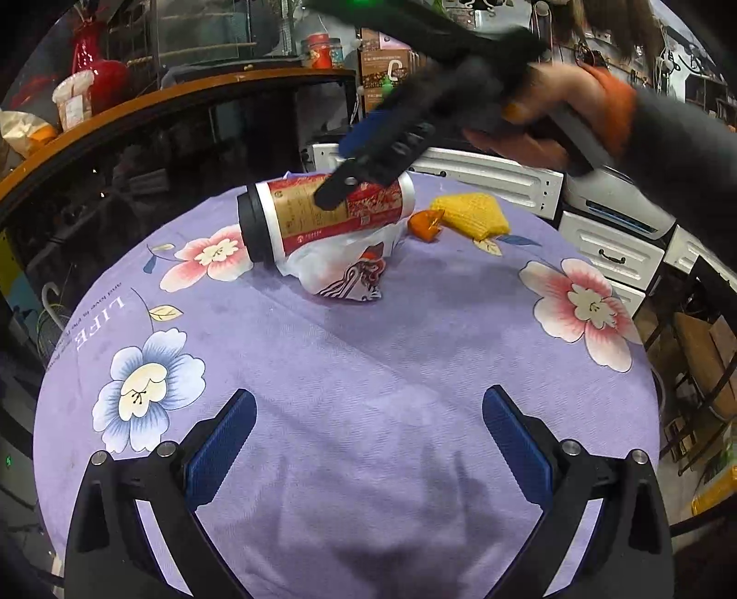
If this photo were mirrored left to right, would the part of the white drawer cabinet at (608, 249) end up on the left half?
Yes.

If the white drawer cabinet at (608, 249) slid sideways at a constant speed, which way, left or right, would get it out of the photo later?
Left.

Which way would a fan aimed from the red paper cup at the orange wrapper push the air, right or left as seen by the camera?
Right.

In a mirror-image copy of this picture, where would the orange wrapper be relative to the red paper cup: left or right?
Left.

